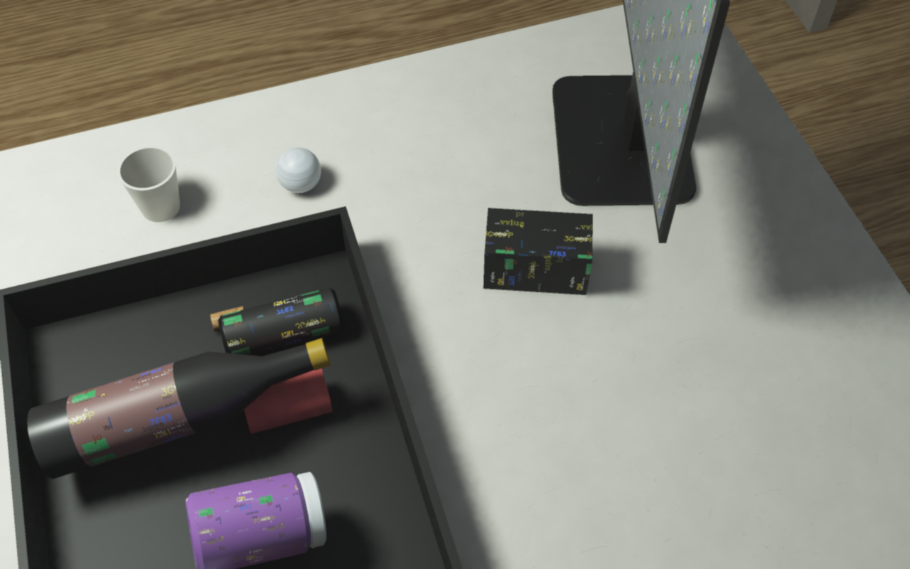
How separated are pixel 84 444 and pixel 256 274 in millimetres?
308

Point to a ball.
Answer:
[298,170]

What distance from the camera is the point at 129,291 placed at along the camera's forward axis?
1265 millimetres

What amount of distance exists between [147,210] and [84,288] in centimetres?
14.1

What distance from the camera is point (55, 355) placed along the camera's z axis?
1244 mm

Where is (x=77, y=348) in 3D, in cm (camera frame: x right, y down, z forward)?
(-43.1, 7.3, 124.9)

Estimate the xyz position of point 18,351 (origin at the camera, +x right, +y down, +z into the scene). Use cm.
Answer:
(-48.2, 7.3, 120.7)

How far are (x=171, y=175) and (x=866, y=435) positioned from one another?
845mm

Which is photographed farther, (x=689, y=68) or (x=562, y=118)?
(x=562, y=118)

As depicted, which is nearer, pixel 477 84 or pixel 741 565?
pixel 741 565

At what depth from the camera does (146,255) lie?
1.234 m

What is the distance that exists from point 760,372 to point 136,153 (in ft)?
2.557

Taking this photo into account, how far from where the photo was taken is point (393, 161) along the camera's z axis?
1.409 meters

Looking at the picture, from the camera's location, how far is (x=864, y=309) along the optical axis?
4.199ft

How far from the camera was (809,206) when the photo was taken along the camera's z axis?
136.6 centimetres

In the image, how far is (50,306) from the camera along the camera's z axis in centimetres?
124.3

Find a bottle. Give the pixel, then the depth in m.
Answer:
[158, 405], 1.088 m

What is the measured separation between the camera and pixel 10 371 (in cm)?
115.0

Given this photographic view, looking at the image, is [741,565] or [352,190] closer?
[741,565]
